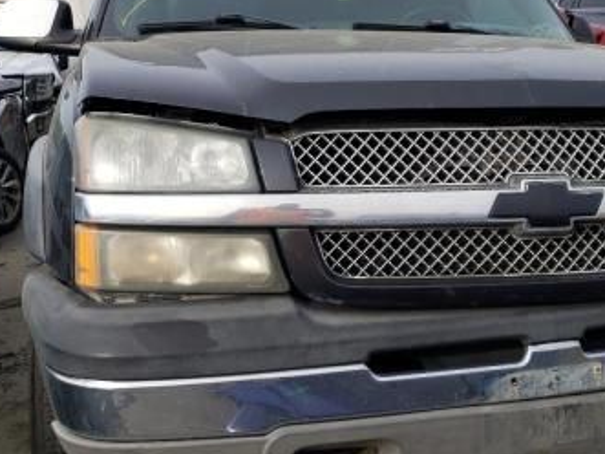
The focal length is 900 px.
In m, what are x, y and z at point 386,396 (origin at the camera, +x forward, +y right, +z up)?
(1.79, 0.17, -0.34)

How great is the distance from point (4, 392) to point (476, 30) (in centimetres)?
239

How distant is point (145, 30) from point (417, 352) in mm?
1615

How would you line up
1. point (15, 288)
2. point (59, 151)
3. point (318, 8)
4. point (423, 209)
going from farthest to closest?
1. point (15, 288)
2. point (318, 8)
3. point (59, 151)
4. point (423, 209)

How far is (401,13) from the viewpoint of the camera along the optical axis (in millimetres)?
3099

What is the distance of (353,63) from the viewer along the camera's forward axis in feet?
6.69

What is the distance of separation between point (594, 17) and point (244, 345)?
7.54 meters

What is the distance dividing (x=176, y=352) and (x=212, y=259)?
0.64 ft

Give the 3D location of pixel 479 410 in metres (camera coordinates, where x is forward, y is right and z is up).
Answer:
(1.80, 0.36, -0.37)

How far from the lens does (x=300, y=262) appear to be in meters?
1.81

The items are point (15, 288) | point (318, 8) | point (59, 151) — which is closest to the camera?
point (59, 151)

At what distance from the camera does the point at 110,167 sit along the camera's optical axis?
184cm

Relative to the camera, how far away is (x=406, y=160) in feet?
6.07

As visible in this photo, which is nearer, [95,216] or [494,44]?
[95,216]

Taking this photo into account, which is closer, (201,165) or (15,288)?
(201,165)

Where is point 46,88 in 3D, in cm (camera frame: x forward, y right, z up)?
(833, -230, 125)

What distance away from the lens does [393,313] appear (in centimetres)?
183

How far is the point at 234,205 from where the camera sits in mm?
1779

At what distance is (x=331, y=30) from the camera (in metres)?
2.79

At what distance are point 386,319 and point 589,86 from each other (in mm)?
693

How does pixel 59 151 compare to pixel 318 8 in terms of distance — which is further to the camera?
pixel 318 8

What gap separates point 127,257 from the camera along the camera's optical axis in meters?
1.81

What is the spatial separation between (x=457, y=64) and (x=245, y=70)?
1.60 feet
